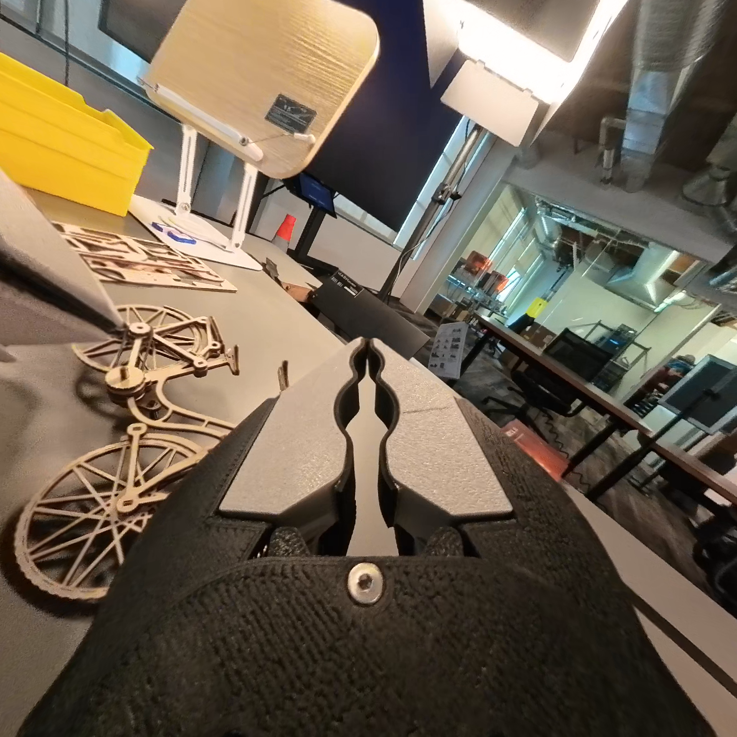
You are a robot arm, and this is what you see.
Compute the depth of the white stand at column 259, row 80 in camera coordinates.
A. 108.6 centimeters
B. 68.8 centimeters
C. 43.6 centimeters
C
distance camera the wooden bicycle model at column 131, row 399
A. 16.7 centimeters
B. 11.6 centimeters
A
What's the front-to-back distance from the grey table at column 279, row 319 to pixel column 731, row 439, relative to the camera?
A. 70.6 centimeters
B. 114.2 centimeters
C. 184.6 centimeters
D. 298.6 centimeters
D
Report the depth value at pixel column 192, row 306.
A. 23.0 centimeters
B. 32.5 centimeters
B
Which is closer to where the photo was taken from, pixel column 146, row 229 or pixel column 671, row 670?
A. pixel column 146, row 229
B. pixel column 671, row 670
B
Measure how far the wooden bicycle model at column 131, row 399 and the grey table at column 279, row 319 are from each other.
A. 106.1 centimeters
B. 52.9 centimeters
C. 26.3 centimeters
C
